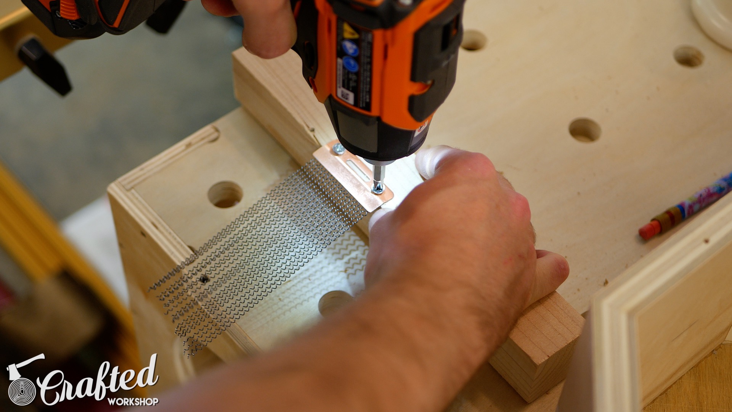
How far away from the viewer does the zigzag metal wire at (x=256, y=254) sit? Approximately 0.522 m
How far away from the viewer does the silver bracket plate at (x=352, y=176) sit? Approximately 0.532 m
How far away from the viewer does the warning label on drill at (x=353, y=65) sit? Approximately 0.431 m
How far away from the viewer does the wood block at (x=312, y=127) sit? Approximately 0.547 m
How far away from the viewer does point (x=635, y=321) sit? Approximately 0.421 m
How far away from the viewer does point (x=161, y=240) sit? Approximately 0.543 m
